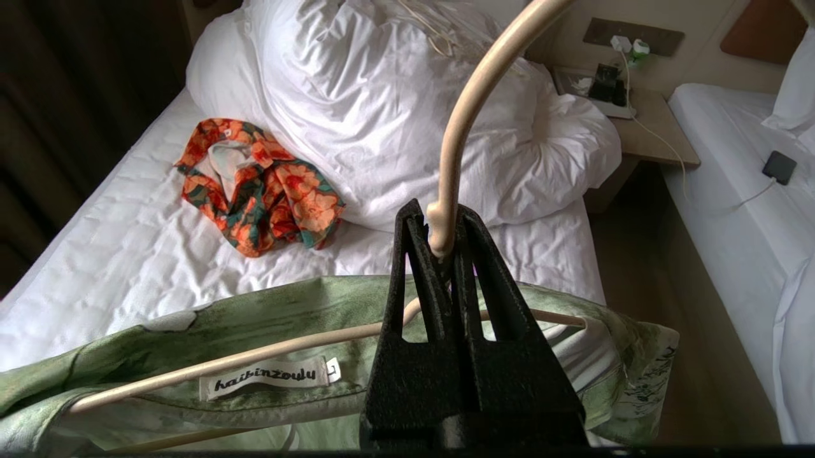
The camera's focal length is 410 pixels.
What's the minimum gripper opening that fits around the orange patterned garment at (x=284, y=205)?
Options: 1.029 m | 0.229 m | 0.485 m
0.229 m
